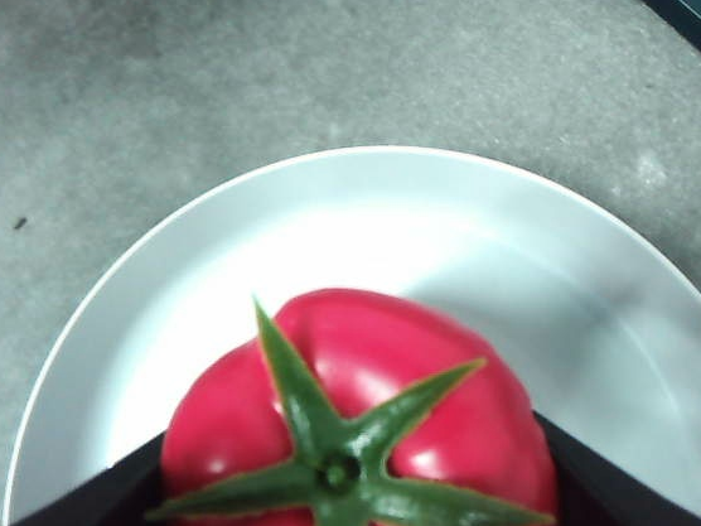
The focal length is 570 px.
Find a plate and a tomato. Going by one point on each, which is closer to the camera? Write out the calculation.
Plate: pixel (620, 353), depth: about 14.3 cm
Tomato: pixel (288, 502), depth: about 7.9 cm
Comparison: 7.9 < 14.3
Answer: tomato
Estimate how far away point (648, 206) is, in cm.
15.3
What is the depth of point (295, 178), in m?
0.152
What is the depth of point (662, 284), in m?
0.134
